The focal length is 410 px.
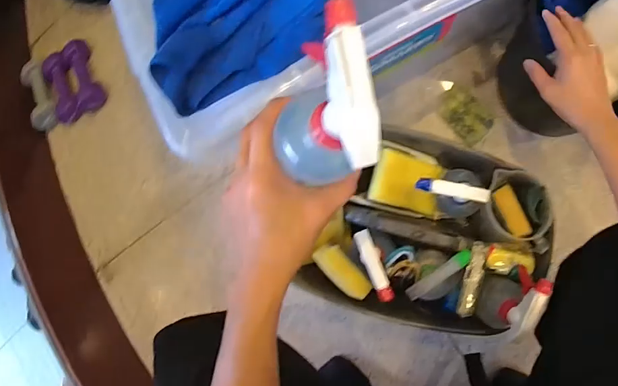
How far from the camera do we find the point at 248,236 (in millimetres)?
303

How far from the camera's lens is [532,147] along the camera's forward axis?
2.076 ft

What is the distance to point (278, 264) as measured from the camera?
0.983 feet

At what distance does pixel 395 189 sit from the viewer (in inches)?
21.68

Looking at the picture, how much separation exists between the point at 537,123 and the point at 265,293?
0.568m

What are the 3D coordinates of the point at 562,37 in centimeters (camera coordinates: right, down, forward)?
(26.8, -17.5, 36.5)

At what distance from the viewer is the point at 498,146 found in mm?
643

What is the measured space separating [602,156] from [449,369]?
45.8 centimetres

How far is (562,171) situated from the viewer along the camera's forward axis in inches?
24.46

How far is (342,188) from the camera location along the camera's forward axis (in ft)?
1.026

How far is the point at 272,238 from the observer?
30.0cm

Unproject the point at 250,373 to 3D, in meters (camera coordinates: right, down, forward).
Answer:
(-0.050, 0.133, 0.288)

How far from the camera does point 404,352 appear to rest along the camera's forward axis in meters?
0.642

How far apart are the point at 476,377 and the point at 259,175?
0.394 m

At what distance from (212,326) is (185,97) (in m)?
0.211

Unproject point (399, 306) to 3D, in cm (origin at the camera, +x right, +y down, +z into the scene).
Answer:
(12.0, 15.7, 54.8)
